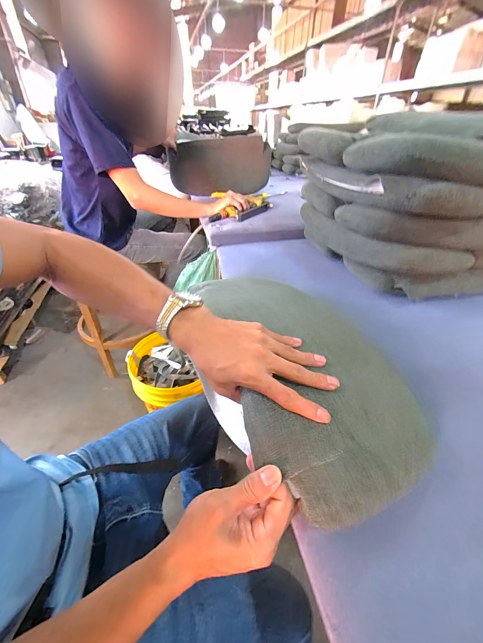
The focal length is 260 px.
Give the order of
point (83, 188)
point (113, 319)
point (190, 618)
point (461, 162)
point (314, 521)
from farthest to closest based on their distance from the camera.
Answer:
point (113, 319), point (83, 188), point (461, 162), point (190, 618), point (314, 521)

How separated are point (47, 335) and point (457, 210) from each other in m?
1.941

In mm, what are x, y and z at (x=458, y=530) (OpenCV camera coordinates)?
(209, 202, 254)

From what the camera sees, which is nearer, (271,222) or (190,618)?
(190,618)

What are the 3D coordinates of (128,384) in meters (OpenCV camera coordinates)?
(-0.561, 0.315, 1.313)

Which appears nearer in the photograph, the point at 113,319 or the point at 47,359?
the point at 47,359

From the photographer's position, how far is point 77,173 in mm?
839

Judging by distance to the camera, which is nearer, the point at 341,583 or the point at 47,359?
the point at 341,583

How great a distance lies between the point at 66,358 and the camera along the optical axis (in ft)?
4.842

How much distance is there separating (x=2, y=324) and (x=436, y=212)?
1.891 meters

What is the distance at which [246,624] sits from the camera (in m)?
0.355

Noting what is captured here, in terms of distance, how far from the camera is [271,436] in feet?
0.850

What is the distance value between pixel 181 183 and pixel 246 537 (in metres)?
1.330

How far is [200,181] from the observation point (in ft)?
3.964

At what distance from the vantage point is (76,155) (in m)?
0.807

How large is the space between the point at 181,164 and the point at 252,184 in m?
0.361

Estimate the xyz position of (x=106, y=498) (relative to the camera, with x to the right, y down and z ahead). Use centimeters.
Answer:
(-22.0, 28.9, 43.0)

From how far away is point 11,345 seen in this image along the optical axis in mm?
1342

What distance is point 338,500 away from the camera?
0.742 feet

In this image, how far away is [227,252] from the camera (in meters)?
0.838

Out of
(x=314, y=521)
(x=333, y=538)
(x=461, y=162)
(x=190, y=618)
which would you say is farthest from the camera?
(x=461, y=162)

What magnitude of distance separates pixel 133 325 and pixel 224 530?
5.343 feet

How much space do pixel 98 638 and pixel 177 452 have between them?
372mm
